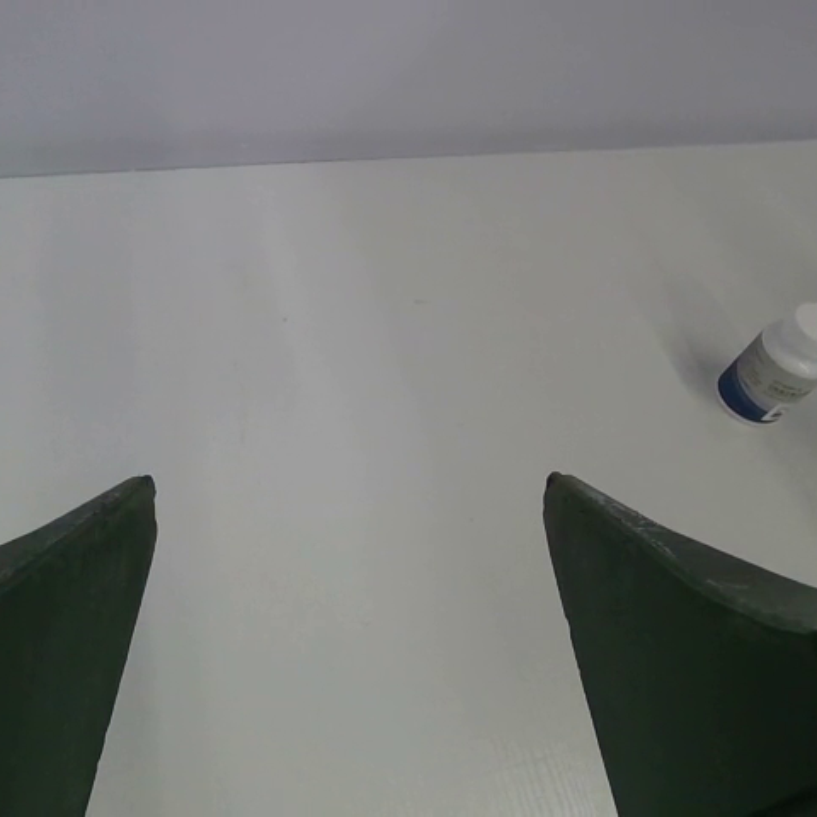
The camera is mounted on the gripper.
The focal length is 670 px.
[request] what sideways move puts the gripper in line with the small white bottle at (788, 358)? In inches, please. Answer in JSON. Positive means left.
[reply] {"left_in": -11.3}
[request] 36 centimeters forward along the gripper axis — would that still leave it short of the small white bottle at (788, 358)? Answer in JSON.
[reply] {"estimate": false}
